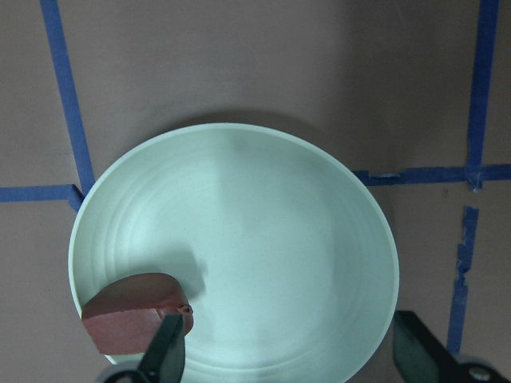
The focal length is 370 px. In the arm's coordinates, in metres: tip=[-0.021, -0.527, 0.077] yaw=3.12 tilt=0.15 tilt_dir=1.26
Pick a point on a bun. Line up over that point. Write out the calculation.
Bun: pixel (132, 323)
Where the gripper would land: (282, 248)
Error right in the image ≈ -0.088 m
Error up in the image ≈ -0.029 m
Image right, in the arm's axes = (cos(yaw), sin(yaw)) = (cos(3.12), sin(3.12)) = (-1.000, 0.022)
Image up, in the arm's axes = (-sin(yaw), cos(yaw)) = (-0.022, -1.000)
Move = error right · image right + error up · image up = -0.088 · (-1.000, 0.022) + (-0.029) · (-0.022, -1.000) = (0.089, 0.027) m
Target = tip + move = (-0.021, -0.527) + (0.089, 0.027) = (0.068, -0.500) m
Length of the move = √(0.089² + 0.027²) = 0.093 m
Lined up to begin with (within 0.02 m)? 0.093 ≥ 0.02, so no
